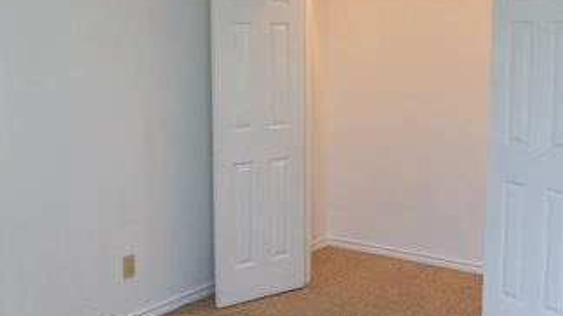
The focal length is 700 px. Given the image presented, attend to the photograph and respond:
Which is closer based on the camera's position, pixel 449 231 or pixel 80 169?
pixel 80 169

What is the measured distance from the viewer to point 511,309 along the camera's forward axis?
3410 millimetres

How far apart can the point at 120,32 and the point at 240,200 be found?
1.13 m

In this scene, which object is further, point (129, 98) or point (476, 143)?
point (476, 143)

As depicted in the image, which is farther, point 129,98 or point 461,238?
point 461,238

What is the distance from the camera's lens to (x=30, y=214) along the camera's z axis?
3198 mm

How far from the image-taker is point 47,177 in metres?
3.24

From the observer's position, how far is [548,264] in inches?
128

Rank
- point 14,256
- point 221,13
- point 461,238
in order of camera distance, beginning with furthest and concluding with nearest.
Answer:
point 461,238 → point 221,13 → point 14,256

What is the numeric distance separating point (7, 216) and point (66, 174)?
33cm

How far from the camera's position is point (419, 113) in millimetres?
4562

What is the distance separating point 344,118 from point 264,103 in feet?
3.53

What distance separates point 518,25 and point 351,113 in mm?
1787

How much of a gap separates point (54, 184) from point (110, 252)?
49 cm

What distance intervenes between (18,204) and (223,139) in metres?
1.12

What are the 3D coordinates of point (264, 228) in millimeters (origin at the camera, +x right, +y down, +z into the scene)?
(-91, 400, 4062)

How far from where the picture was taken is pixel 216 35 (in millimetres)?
3736

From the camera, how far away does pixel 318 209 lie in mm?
4976

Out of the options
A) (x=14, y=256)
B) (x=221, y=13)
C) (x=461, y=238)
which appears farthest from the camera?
(x=461, y=238)

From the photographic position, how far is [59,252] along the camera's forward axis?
11.0ft

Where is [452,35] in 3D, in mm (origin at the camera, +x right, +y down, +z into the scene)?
(1078, -771, 4350)

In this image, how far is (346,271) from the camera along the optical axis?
451 cm

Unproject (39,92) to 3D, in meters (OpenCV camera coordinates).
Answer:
(-1.06, -0.29, 3.15)
